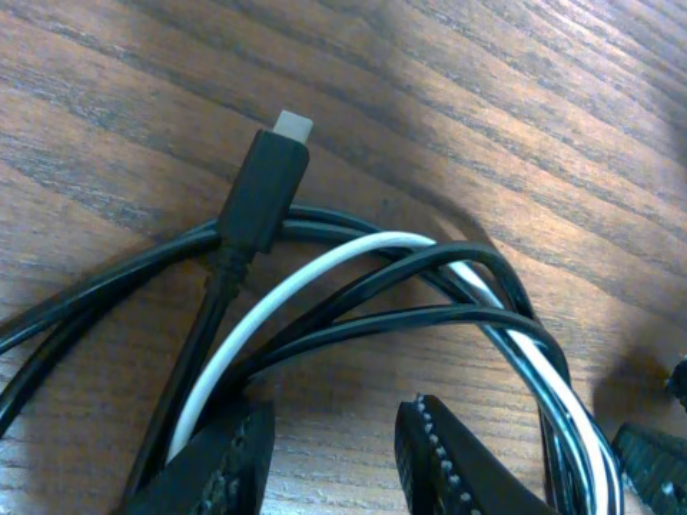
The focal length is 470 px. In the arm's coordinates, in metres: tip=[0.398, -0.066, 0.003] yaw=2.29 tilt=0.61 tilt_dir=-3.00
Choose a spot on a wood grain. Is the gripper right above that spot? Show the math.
Wood grain: pixel (564, 128)
Where the gripper would land: (312, 405)
Offset right in the picture ≈ 0.075 m
Offset up in the picture ≈ 0.073 m
Picture right, in the arm's axes = (cos(yaw), sin(yaw)) = (cos(2.29), sin(2.29)) = (-0.659, 0.752)
Picture up, in the arm's axes = (-sin(yaw), cos(yaw)) = (-0.752, -0.659)
Move = offset right · picture right + offset up · picture up = 0.075 · (-0.659, 0.752) + 0.073 · (-0.752, -0.659) = (-0.104, 0.008) m
Target = tip + move = (0.398, -0.066) + (-0.104, 0.008) = (0.294, -0.058) m
Length of the move = √((-0.104)² + 0.008²) = 0.104 m
Lined up (within 0.02 m)? 0.104 ≥ 0.02, so no
